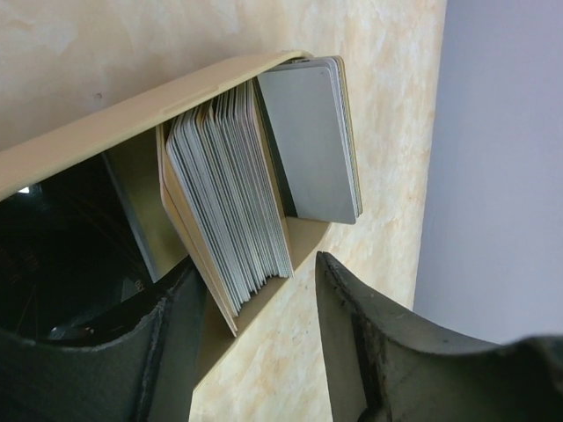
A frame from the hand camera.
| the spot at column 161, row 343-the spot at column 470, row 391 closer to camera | The spot at column 470, row 391. |
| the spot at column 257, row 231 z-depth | 17 cm. |
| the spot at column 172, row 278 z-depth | 11 cm. |
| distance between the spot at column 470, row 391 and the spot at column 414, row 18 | 43 cm. |
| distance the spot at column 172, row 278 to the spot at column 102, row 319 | 3 cm. |
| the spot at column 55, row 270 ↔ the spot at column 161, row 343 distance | 6 cm. |
